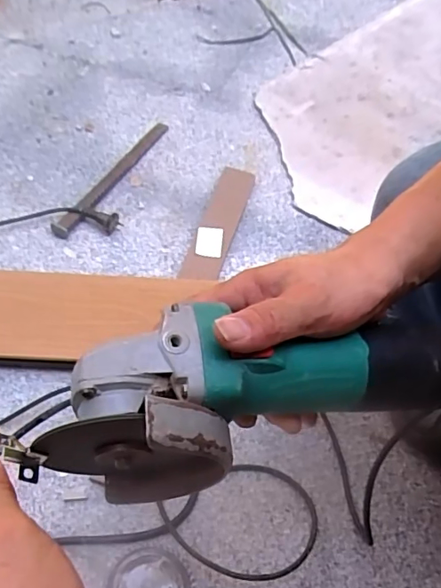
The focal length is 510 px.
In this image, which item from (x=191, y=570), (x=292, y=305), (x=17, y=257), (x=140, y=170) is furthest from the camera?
(x=140, y=170)

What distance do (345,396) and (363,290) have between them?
0.210 ft

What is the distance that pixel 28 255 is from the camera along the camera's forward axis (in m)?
0.853

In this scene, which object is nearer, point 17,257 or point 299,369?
point 299,369

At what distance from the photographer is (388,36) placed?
1.348 m

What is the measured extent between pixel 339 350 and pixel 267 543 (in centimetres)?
40.1

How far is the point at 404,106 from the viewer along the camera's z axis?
3.914ft

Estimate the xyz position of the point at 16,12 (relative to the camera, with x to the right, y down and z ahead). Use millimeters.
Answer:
(-499, -668, 1319)

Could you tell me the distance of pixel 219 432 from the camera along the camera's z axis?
24.2cm

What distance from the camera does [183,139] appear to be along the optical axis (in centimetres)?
106.1

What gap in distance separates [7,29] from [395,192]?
3.772 ft

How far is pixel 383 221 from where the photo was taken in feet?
1.114

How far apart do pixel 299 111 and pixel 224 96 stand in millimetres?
161

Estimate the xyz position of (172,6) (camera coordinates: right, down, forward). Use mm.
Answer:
(-125, -693, 1380)

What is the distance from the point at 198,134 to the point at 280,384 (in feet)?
2.819

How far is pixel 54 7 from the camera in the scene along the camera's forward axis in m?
1.325

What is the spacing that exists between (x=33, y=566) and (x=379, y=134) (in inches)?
43.47

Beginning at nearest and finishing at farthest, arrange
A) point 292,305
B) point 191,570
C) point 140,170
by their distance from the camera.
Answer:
point 292,305 → point 191,570 → point 140,170

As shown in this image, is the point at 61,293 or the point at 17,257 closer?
the point at 61,293

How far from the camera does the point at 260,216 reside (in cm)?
94.6

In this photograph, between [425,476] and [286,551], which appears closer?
[286,551]

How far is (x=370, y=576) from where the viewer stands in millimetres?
592

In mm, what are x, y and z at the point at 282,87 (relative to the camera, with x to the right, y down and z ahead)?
(124, -425, 1180)
